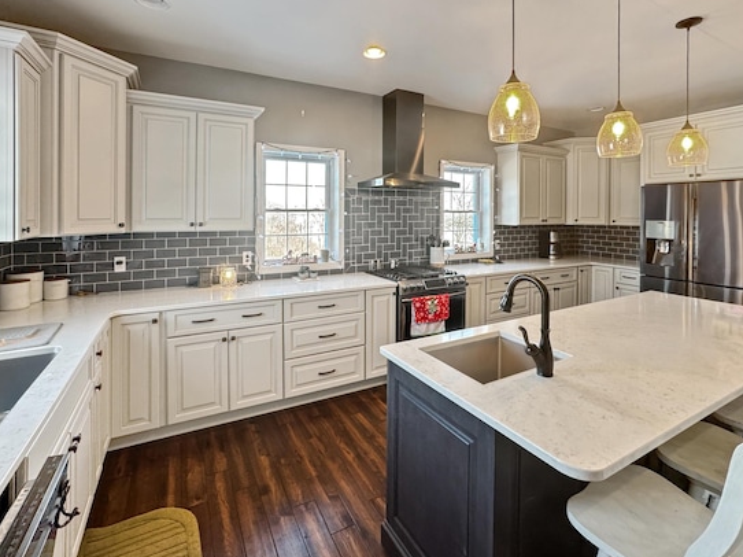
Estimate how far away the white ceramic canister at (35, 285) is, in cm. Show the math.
Edge pixels: (5, 278), (44, 278)
Actual size ~ 23.9 cm
Size in pixels = 44 - 5 = 39 px
Focal length ~ 380 px
Depth = focal length * actual size / size in pixels = 380 * 23.9 / 39 = 232.9 cm
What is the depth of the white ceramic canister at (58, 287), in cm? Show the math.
Edge pixels: (43, 289), (69, 289)
Actual size ~ 16.7 cm
Size in pixels = 69 - 43 = 26 px
Depth = focal length * actual size / size in pixels = 380 * 16.7 / 26 = 244.1 cm
